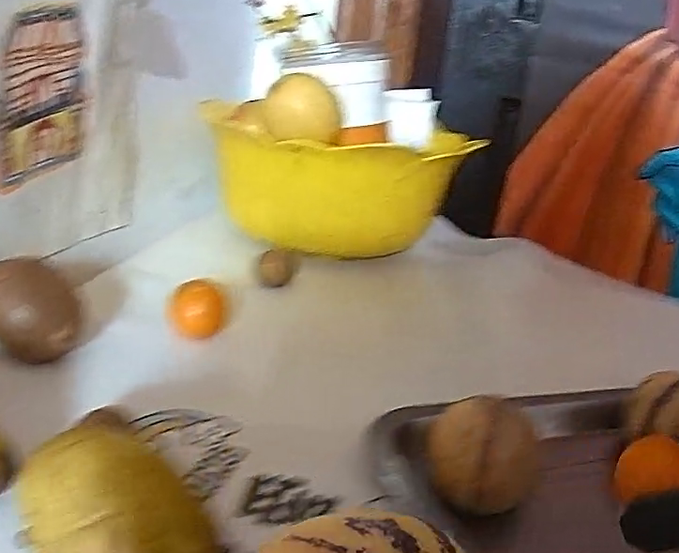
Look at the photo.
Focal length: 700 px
Between the spot at pixel column 346, row 418 and the spot at pixel column 515, row 251, the one that lies farther from the camera is the spot at pixel column 515, row 251.
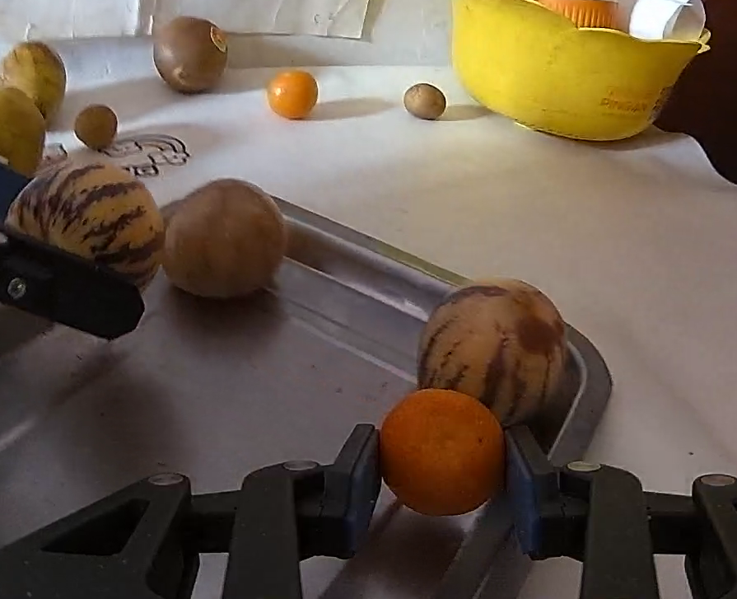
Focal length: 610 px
Between the spot at pixel column 116, row 220 and the spot at pixel column 356, row 384, the one that lies farther from the camera is the spot at pixel column 356, row 384.
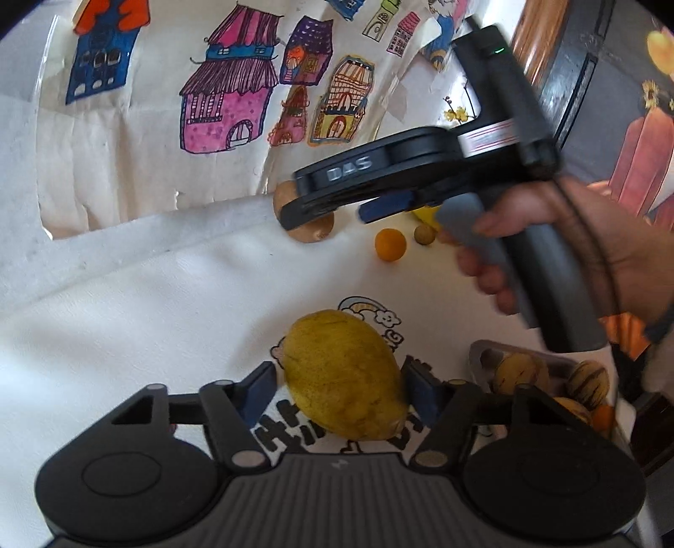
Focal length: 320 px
Between the spot at pixel column 287, row 267 and the spot at pixel column 386, row 386, the one that lies farther from the camera is the spot at pixel column 287, row 267.
